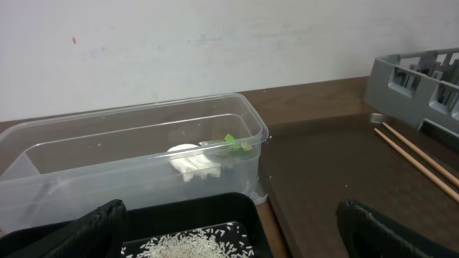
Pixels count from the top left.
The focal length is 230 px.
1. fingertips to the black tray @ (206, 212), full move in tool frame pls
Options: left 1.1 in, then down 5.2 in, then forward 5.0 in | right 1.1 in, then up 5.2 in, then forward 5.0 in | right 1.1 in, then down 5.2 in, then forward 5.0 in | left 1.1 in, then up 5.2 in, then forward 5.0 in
left 1.1 in, then down 5.2 in, then forward 5.0 in
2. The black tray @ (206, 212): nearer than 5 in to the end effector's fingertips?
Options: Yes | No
No
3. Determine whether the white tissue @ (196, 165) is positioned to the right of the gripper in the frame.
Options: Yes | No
No
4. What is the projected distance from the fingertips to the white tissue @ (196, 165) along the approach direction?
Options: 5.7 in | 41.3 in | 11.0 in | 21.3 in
5.7 in
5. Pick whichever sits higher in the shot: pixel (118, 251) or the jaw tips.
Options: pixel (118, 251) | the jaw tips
the jaw tips
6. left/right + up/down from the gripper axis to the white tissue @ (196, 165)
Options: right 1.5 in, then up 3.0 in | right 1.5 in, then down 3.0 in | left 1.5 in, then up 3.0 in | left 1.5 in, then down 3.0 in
left 1.5 in, then down 3.0 in
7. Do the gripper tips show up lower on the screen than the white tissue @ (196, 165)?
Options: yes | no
yes
